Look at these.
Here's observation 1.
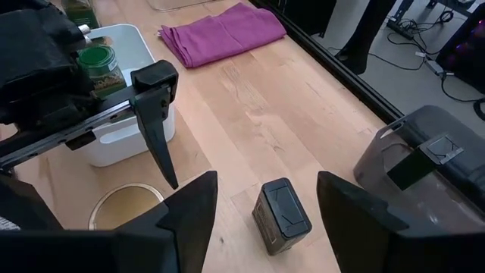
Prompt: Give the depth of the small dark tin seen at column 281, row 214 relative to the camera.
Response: Looking through the camera, the small dark tin seen at column 281, row 214 is about 9 inches away.

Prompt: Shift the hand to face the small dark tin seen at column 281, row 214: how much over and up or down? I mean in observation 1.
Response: Lining up the fingers on the small dark tin seen at column 281, row 214 means moving them 1 inch to the right and 4 inches down.

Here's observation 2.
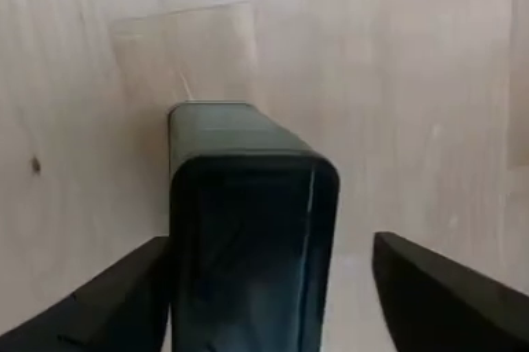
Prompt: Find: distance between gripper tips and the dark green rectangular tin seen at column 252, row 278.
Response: The dark green rectangular tin seen at column 252, row 278 is located 1 inch from the end effector's fingertips.

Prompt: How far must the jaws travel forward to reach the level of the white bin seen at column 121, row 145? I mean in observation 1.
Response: Along where the gripper points, the separation between its tips and the white bin seen at column 121, row 145 is 8 inches.

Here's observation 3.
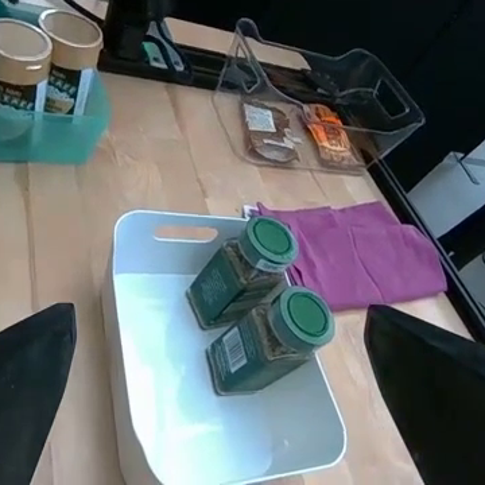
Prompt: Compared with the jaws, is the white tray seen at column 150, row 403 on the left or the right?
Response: In the photo, the white tray seen at column 150, row 403 is found to the left of the gripper.

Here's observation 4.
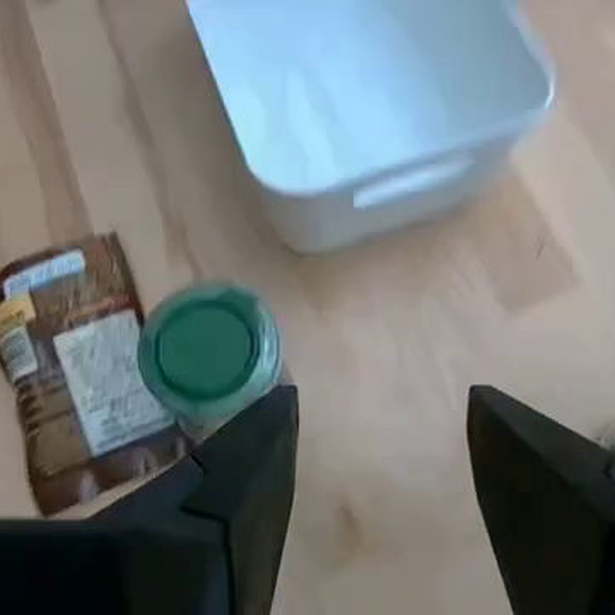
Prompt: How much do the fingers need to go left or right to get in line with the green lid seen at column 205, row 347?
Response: The left/right gap between the gripper fingers and the green lid seen at column 205, row 347 measures 2 inches to the left.

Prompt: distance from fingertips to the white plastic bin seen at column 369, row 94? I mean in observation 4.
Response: From the end effector fingertips to the white plastic bin seen at column 369, row 94 it is 10 inches.

